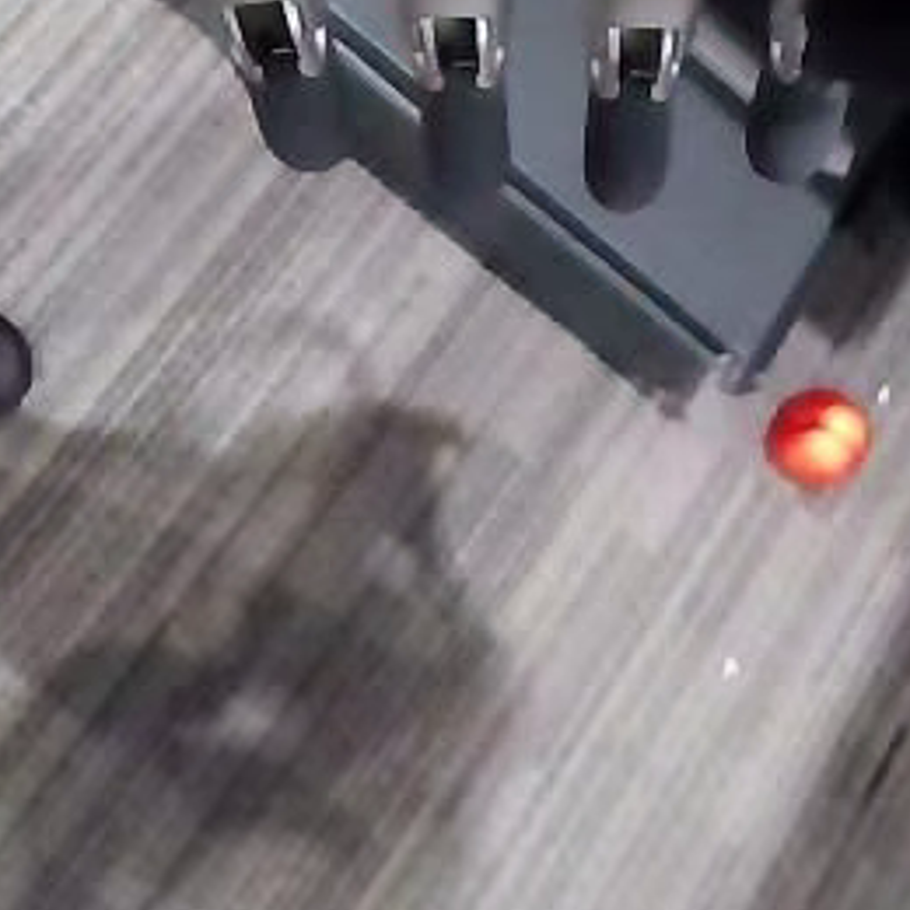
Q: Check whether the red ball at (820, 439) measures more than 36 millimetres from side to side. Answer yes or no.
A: Yes.
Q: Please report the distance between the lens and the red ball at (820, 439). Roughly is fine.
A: 25 inches.
